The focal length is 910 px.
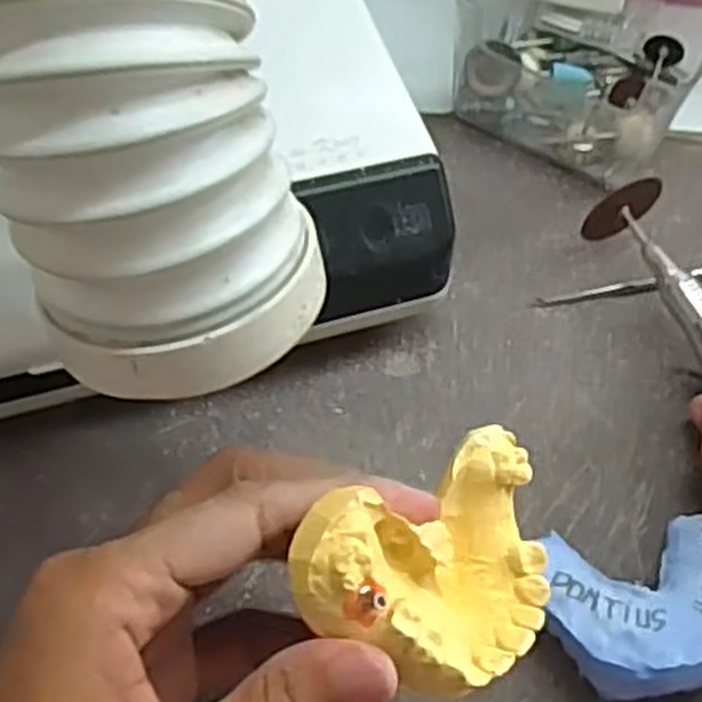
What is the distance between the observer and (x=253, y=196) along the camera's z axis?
0.604 feet

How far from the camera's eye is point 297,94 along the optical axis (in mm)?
296

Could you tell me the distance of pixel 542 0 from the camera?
0.38 meters

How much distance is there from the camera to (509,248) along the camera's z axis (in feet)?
1.16

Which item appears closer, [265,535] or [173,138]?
[173,138]

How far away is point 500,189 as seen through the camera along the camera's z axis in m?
0.37

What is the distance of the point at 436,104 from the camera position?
39.0 cm

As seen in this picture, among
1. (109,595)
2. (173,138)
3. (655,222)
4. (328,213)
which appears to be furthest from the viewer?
(655,222)

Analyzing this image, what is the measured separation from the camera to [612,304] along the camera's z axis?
340 mm

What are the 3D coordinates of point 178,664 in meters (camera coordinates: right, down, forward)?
(-0.045, 0.082, 0.237)

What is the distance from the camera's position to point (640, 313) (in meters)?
0.34

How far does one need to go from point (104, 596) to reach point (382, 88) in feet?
0.61

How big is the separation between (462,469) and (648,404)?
124mm

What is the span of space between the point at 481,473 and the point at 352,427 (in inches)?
3.58

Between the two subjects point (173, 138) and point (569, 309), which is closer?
point (173, 138)

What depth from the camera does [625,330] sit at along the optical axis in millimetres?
335

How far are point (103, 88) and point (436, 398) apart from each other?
0.18 meters

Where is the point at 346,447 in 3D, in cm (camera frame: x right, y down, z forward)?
(-0.1, 3.3, 30.8)

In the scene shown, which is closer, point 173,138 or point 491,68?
point 173,138

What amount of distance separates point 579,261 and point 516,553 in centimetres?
15.7

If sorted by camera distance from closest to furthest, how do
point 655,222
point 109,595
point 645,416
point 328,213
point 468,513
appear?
point 109,595
point 468,513
point 328,213
point 645,416
point 655,222

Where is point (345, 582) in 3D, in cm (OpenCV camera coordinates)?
(-0.1, 4.9, 19.3)

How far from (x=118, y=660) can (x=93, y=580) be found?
0.02 meters
